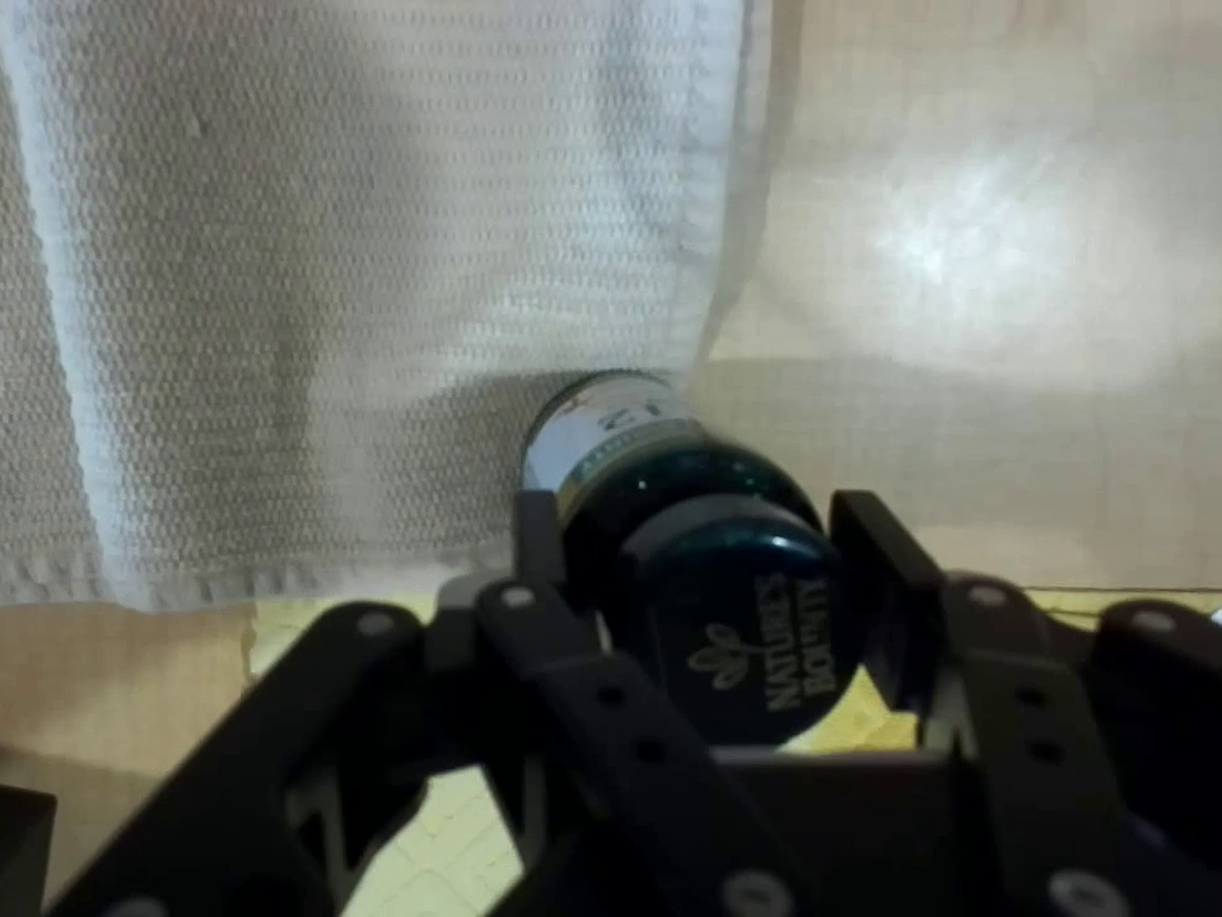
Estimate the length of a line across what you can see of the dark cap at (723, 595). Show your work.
Actual size: about 4.1 cm
Edges: (649, 519), (830, 705)
Size in pixels = sqrt((830 - 649)^2 + (705 - 519)^2) = 260 px
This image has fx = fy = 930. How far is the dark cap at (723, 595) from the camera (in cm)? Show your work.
Distance from the camera = focal length * actual size / size in pixels = 930 * 4.1 / 260 = 14.7 cm
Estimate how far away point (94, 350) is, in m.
0.224
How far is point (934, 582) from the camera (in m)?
0.132
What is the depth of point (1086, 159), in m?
0.236
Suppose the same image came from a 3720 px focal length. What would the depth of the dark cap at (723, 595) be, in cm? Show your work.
Distance from the camera = focal length * actual size / size in pixels = 3720 * 4.1 / 260 = 58.7 cm
